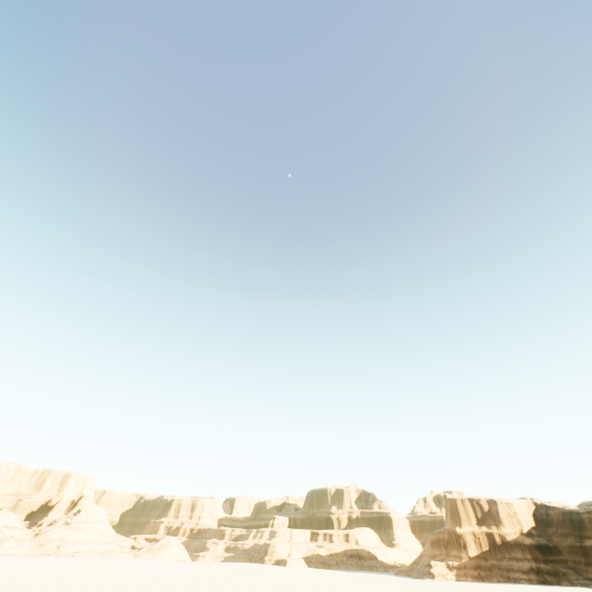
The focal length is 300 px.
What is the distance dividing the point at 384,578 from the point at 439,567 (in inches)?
480

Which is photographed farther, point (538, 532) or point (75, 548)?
point (75, 548)

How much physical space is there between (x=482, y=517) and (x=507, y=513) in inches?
209

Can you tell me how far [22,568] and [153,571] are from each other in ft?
64.6

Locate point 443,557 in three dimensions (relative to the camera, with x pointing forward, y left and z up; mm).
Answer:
(64000, -31900, -56500)

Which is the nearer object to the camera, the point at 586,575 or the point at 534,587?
the point at 534,587

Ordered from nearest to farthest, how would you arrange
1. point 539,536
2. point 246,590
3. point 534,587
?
point 246,590 → point 534,587 → point 539,536

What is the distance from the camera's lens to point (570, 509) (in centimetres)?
6519

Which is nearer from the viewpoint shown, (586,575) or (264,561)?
(586,575)

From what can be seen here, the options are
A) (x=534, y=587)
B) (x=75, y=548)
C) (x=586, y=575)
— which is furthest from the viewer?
(x=75, y=548)

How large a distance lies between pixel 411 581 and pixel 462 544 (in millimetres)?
15873

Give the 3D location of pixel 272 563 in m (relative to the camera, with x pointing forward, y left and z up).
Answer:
(72.00, 5.74, -65.14)

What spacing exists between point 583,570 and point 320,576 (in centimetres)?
5098

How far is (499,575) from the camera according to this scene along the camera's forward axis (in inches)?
2303

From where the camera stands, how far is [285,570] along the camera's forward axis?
211ft

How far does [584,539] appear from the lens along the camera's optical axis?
60.6 metres

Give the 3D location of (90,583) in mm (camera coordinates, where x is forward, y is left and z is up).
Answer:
(35156, 24445, -34113)

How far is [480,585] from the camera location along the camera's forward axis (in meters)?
51.9

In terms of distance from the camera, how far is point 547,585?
55156 mm

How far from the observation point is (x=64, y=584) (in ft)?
110

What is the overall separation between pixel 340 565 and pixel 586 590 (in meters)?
48.2

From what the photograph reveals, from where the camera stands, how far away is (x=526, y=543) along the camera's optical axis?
61000 mm

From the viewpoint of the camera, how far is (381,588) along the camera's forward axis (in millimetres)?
44969
